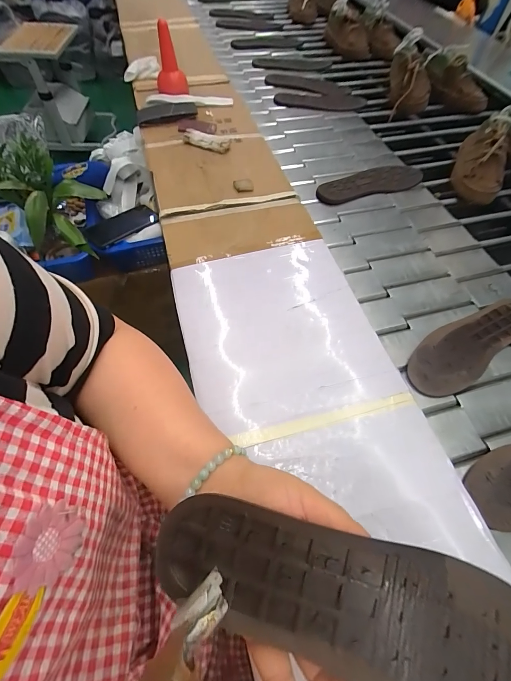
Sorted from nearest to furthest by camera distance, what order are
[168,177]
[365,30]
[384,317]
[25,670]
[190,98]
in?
[25,670] → [384,317] → [168,177] → [190,98] → [365,30]

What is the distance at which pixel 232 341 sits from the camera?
41.6 centimetres

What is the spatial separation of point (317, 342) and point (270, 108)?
0.77 meters

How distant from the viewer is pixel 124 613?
0.706 feet

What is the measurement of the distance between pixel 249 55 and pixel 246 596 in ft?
4.57

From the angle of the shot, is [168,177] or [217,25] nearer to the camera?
[168,177]

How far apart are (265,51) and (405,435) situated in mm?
1300

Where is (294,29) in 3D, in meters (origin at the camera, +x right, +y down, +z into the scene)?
(0.144, -1.146, 1.169)

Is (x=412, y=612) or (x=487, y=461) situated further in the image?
(x=487, y=461)

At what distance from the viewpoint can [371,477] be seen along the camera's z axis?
1.068 feet

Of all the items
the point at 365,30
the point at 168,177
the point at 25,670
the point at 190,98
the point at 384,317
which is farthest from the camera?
the point at 365,30

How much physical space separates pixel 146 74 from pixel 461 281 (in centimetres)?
88.4

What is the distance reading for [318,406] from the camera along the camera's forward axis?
368mm

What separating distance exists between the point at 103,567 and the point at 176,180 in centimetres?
58.0

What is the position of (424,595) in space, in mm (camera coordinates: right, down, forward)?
(93, 140, 174)

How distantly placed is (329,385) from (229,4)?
73.94 inches

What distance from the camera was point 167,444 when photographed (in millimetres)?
238

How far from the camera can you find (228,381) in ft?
1.26

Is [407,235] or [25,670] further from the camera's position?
[407,235]

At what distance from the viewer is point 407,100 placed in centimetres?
85.5

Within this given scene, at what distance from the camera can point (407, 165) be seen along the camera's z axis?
0.72 metres

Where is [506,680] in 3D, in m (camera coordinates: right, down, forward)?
(0.128, 0.174, 0.162)

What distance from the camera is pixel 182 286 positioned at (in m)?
0.46
